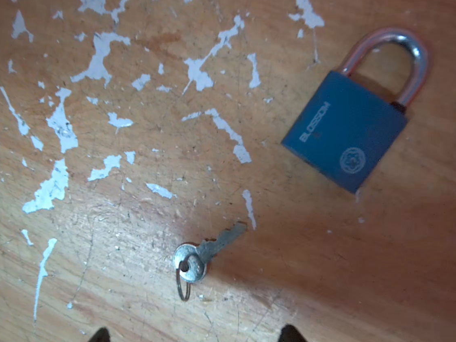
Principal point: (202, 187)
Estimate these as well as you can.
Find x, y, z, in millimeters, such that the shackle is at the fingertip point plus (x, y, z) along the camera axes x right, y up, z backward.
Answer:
(86, 107, -19)
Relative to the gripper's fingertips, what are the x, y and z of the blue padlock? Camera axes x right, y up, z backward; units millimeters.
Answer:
(62, 70, -20)
